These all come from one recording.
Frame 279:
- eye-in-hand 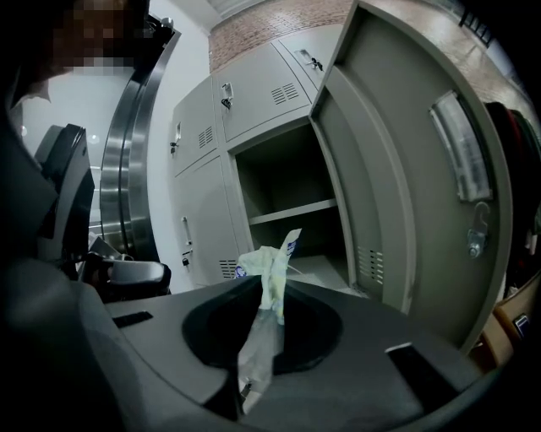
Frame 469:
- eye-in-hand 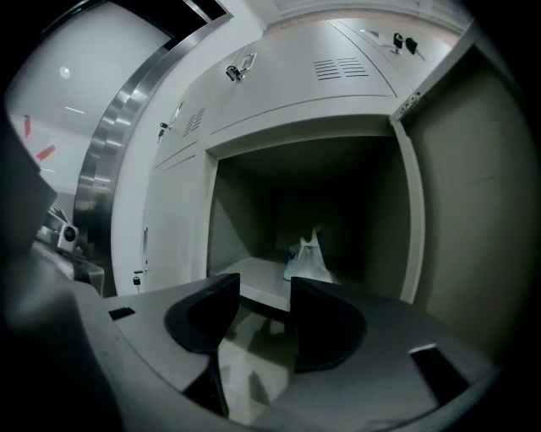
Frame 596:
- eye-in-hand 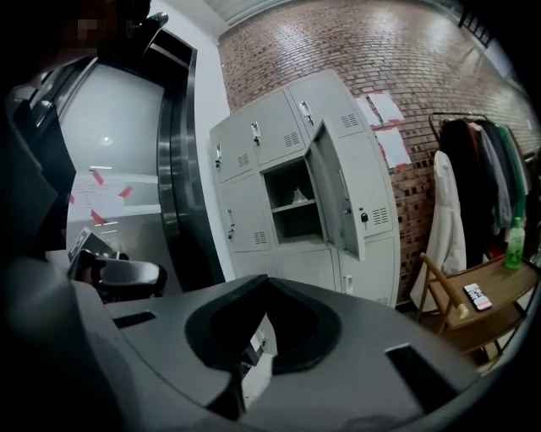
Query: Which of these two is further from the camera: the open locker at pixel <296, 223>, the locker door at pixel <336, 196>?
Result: The open locker
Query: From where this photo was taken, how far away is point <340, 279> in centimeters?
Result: About 53.3 centimetres
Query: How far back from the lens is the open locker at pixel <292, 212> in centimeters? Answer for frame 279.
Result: About 34.4 centimetres
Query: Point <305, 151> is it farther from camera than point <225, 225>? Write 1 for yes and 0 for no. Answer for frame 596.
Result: 0
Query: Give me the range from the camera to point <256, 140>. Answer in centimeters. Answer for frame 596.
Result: About 64.0 centimetres
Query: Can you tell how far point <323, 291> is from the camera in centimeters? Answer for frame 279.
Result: About 7.4 centimetres
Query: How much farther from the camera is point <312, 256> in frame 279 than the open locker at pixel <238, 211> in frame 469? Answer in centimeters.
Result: 20.6 centimetres
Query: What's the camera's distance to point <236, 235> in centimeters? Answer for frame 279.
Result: About 35.3 centimetres
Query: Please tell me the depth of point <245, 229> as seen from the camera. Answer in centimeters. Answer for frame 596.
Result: About 73.3 centimetres
